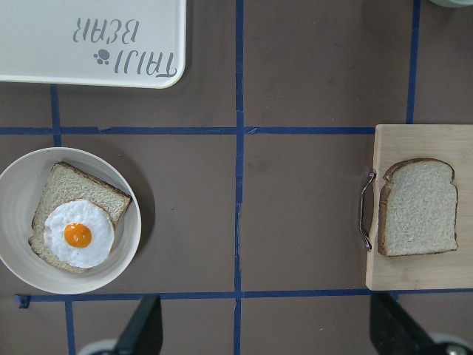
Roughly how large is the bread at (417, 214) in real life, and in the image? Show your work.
Real span ≈ 13.3 cm
Edges: (417, 158), (417, 254)
Apparent span = 254 − 158 = 96 px
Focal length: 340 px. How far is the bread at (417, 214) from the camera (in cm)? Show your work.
Depth = focal length × real span ÷ apparent span = 340 × 13.3 ÷ 96 = 47.1 cm
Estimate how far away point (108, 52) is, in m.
0.444
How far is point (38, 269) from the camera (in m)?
0.468
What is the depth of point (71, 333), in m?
0.499
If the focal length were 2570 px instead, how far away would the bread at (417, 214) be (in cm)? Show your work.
Depth = focal length × real span ÷ apparent span = 2570 × 13.3 ÷ 96 = 356.1 cm
